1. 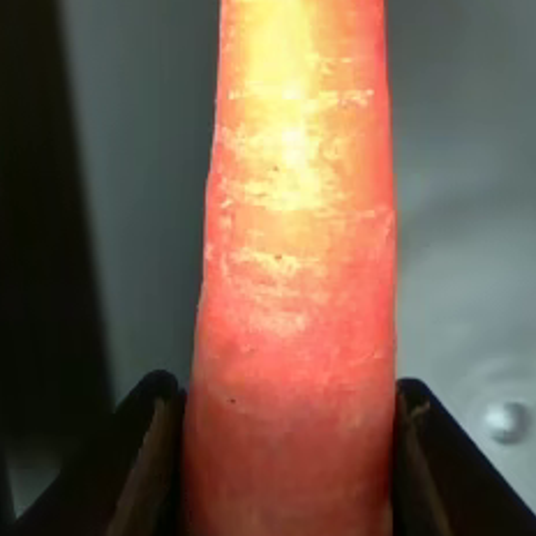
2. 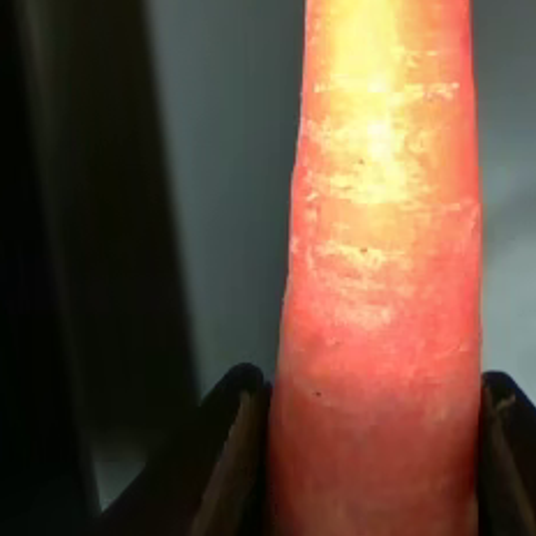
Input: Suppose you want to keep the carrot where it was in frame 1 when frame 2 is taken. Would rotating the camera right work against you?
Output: no
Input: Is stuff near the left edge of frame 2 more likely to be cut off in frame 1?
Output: yes
